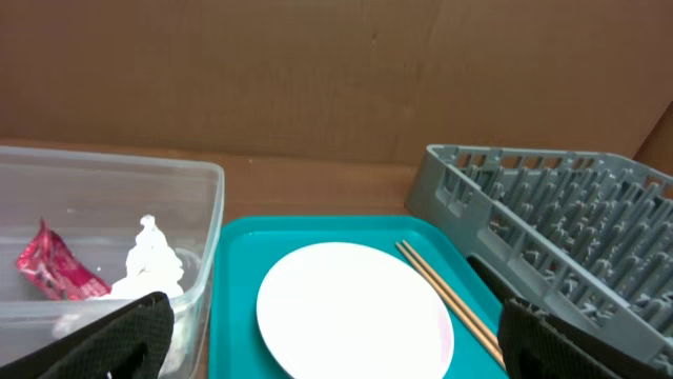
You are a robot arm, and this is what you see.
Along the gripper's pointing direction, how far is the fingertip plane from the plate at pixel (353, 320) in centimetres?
roughly 17 cm

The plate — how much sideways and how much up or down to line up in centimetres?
right 2 cm and down 19 cm

